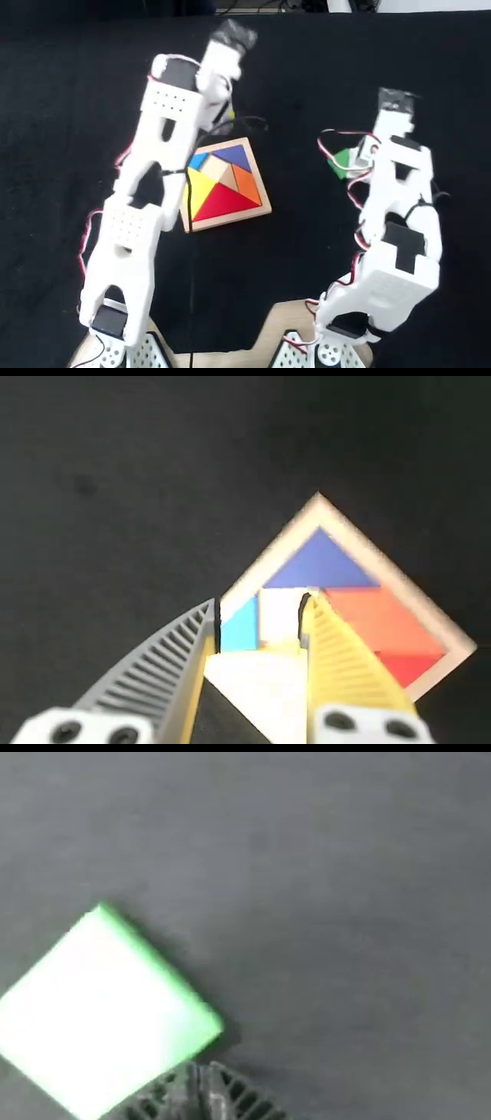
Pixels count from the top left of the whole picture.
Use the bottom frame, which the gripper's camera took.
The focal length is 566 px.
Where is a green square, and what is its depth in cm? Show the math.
Pixel: (102, 1014)
Opposite edges: (38, 1086), (166, 961)
Size in pixels = √((166 − 38)² + (1086 − 961)²) = 179 px
Actual size ≈ 3.9 cm
Depth = focal length × actual size / size in pixels = 566 × 3.9 / 179 = 12.3 cm
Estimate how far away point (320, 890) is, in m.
0.119
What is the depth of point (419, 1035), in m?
0.126
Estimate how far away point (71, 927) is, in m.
0.121
